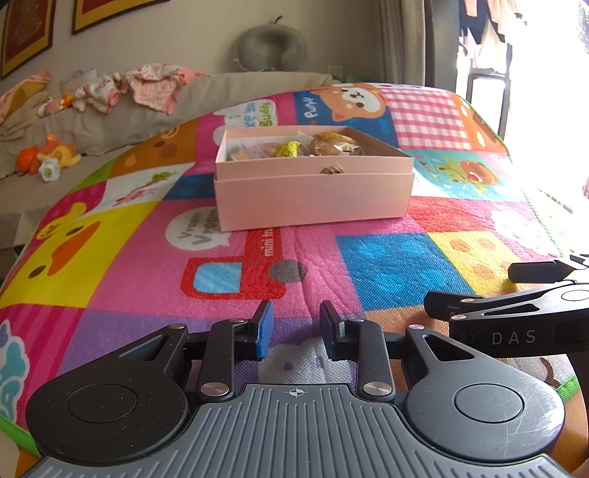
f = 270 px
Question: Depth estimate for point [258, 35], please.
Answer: 101.7 centimeters

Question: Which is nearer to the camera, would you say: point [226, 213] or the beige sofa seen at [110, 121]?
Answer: point [226, 213]

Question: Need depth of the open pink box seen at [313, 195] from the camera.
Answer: 24.6 centimeters

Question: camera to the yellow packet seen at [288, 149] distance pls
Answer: 32.5 centimeters

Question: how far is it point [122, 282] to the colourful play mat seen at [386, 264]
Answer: 21.3 centimeters

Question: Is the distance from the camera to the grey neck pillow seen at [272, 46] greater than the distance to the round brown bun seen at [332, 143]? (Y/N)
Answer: Y

